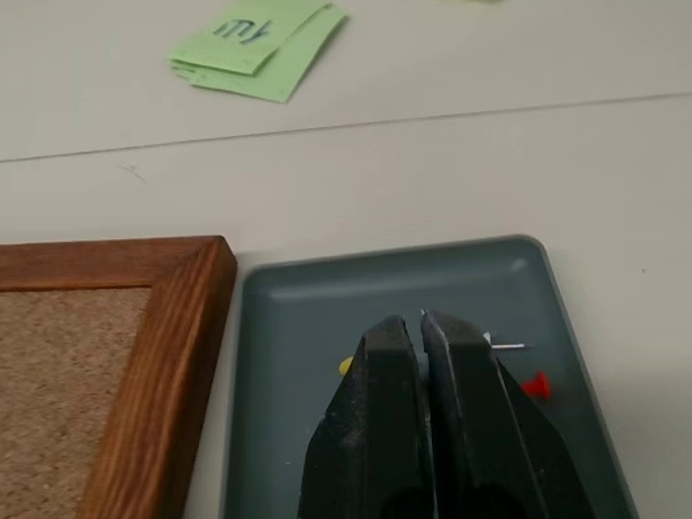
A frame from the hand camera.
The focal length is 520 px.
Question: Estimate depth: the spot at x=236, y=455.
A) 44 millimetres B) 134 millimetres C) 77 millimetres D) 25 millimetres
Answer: B

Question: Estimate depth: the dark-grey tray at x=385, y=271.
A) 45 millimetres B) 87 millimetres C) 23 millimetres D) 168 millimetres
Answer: D

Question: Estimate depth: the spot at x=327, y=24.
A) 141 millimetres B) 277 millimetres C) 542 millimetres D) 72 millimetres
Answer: B

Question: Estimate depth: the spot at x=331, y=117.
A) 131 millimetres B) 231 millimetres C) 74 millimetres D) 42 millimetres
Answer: B

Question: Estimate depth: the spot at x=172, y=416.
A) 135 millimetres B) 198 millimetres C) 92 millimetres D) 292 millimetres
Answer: A

